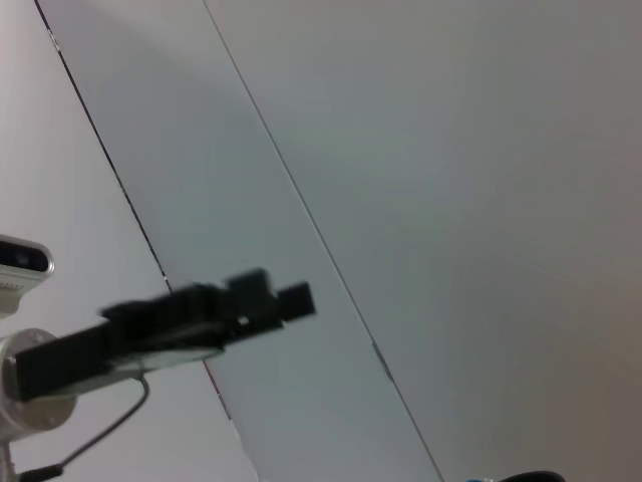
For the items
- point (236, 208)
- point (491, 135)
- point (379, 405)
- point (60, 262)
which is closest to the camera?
point (491, 135)

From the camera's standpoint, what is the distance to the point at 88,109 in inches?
40.89

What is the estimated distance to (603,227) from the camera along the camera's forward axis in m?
0.48

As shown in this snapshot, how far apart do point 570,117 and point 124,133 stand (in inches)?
28.36

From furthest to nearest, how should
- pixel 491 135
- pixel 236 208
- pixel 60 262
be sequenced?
1. pixel 60 262
2. pixel 236 208
3. pixel 491 135

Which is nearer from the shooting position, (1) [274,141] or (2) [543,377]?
(2) [543,377]

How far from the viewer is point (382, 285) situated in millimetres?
661

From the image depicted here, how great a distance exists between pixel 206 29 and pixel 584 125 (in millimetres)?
485

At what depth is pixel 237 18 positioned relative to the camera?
714 mm

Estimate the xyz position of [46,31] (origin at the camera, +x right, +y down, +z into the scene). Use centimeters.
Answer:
(-48.4, -36.3, 105.6)

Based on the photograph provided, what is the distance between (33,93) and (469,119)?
0.77 m

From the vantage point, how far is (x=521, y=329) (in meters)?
0.56

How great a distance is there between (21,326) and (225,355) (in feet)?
0.95

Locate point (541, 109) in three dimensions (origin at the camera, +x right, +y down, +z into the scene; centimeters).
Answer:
(17.1, -10.6, 49.0)

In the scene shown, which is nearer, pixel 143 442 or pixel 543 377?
pixel 543 377

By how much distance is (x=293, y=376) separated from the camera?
32.64 inches

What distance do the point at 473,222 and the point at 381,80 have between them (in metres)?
0.16

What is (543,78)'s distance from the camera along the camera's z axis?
483 millimetres

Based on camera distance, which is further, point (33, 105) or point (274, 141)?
point (33, 105)

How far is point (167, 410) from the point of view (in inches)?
37.06

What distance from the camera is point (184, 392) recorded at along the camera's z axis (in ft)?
3.17

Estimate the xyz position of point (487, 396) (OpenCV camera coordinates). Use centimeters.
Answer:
(15.7, 15.2, 60.3)

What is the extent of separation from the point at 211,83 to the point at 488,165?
0.40 m
